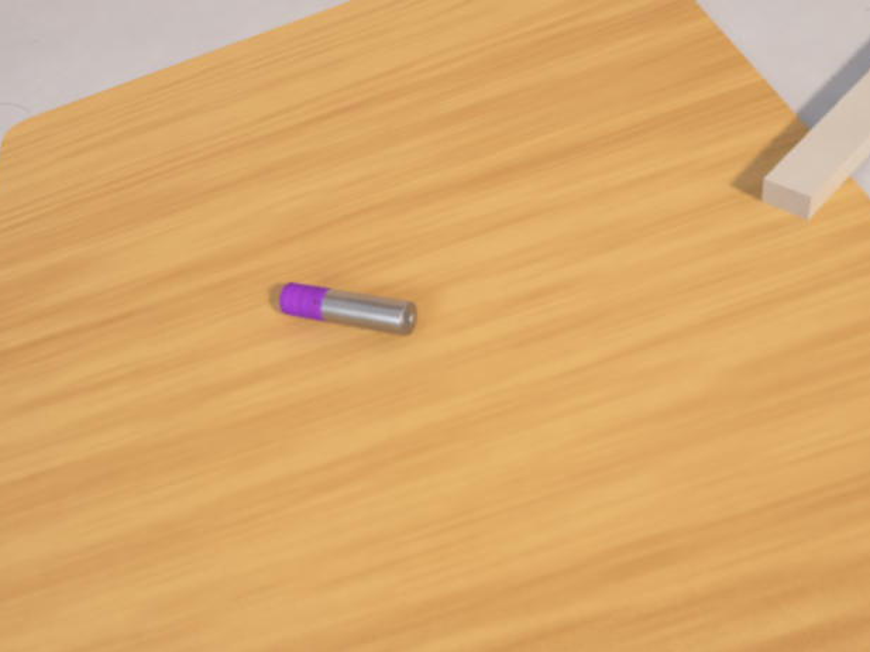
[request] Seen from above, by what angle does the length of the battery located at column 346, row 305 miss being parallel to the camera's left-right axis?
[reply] 22 degrees
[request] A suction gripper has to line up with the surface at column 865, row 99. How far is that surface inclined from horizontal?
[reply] 0 degrees
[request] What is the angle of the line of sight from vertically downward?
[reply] 41 degrees
